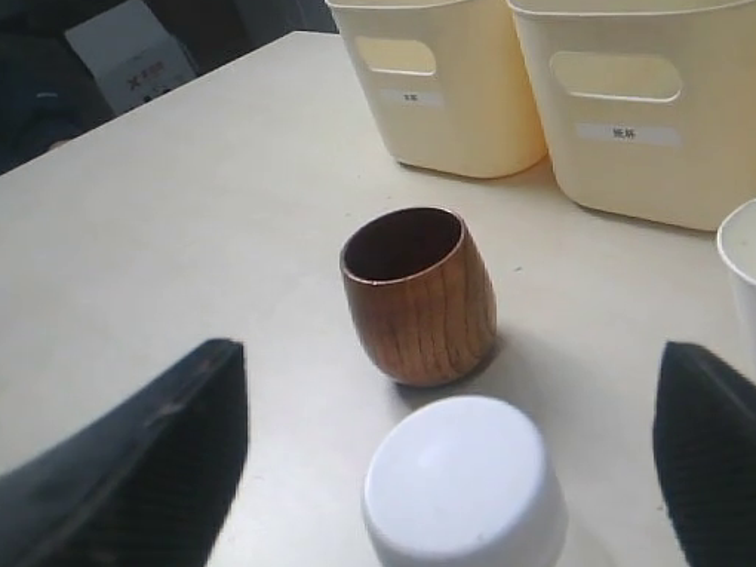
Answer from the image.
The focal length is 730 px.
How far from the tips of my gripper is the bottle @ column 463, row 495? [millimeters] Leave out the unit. 34
